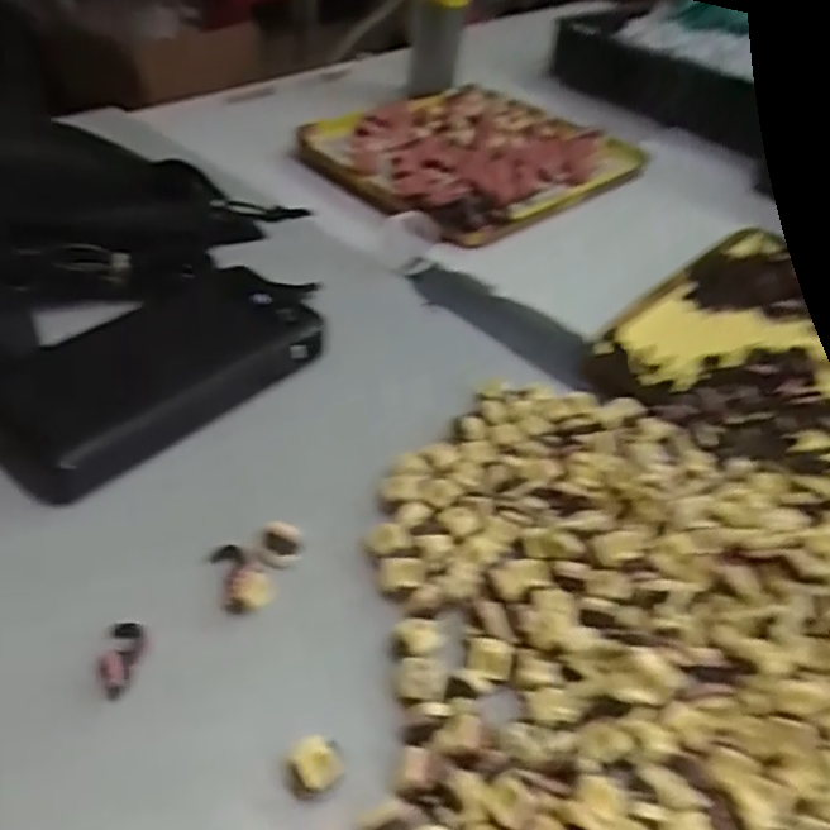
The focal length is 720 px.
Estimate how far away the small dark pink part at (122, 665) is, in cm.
25.2
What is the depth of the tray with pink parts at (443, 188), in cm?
58.4
